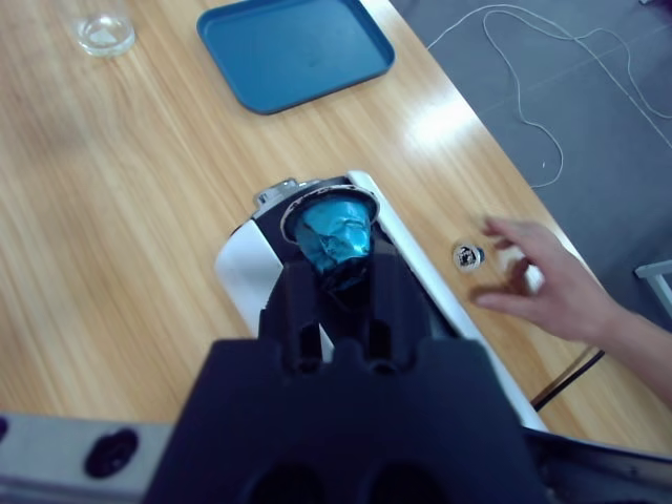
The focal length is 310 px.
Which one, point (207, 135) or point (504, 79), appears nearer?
point (207, 135)

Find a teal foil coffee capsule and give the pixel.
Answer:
(333, 230)

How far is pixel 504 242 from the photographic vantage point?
1.288 ft

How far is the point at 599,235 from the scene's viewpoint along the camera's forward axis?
1.46 m

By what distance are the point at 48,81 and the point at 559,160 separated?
185.3 centimetres

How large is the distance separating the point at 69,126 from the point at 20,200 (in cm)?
9.7

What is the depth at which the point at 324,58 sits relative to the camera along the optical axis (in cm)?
43.2

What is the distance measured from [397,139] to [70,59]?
41.5 centimetres

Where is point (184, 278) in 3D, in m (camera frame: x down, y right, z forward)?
(0.013, -0.168, 0.327)

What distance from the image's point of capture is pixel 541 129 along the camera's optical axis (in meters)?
1.55

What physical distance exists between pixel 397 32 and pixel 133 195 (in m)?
0.44

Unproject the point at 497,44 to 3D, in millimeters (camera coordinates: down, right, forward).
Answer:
(-1190, 817, 1652)

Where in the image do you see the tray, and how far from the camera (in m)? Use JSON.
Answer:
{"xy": [295, 47], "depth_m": 0.426}

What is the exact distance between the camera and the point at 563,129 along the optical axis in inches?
62.43

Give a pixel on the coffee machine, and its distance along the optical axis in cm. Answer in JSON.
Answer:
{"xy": [248, 263], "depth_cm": 13.8}

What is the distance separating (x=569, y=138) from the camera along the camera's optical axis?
5.178 feet

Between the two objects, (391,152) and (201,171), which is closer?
(201,171)

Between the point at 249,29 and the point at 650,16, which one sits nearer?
the point at 249,29

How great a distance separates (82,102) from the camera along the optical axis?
1.149 ft

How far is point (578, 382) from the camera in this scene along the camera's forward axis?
1.273 ft

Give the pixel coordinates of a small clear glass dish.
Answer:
[106, 33]
